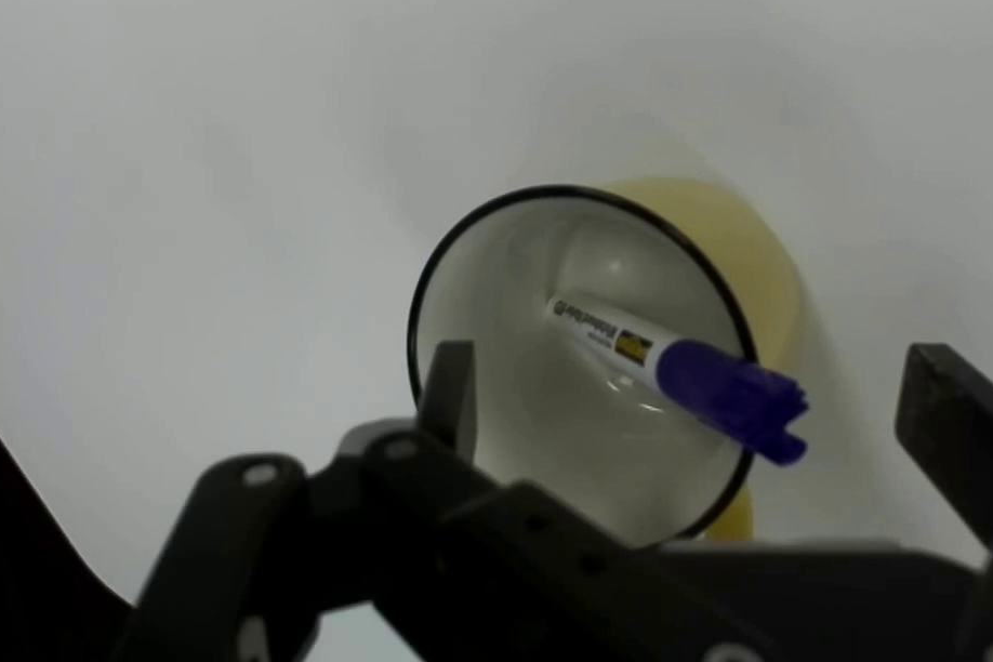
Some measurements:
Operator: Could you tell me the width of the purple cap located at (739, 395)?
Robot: Around 0.015 metres across.
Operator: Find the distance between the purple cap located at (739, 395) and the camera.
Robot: That's 0.161 metres.
